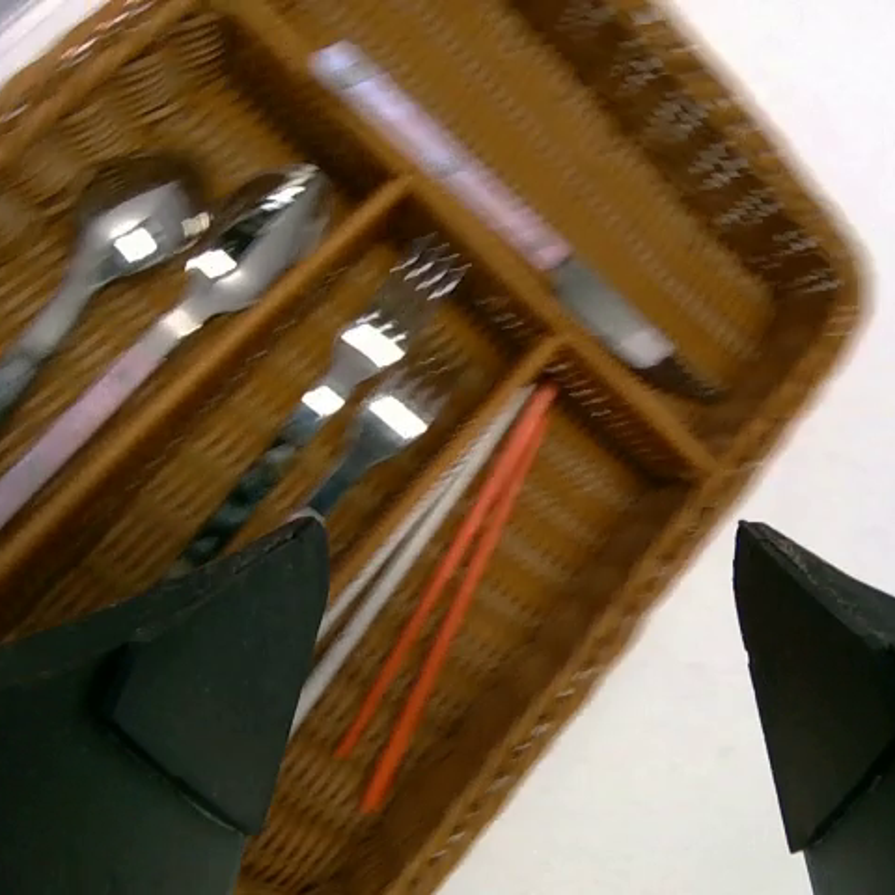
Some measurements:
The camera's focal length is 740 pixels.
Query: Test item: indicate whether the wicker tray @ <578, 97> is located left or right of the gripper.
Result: right
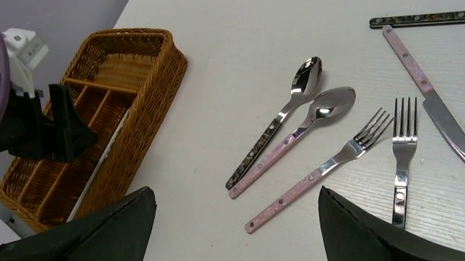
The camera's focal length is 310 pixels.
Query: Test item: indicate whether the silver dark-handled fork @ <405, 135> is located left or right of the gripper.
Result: right
